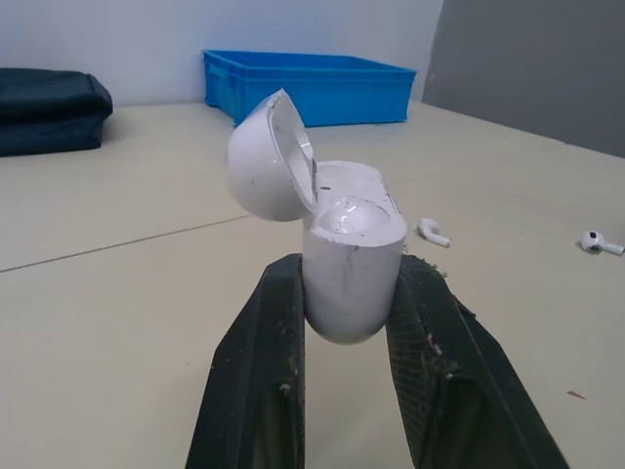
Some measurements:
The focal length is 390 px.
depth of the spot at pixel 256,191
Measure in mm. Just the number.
72
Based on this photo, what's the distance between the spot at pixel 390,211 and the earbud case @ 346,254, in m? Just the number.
0.014
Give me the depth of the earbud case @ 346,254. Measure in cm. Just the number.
7.1
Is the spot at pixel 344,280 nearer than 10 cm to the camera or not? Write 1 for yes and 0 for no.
1
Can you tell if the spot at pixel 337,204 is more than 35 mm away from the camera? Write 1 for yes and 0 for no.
1
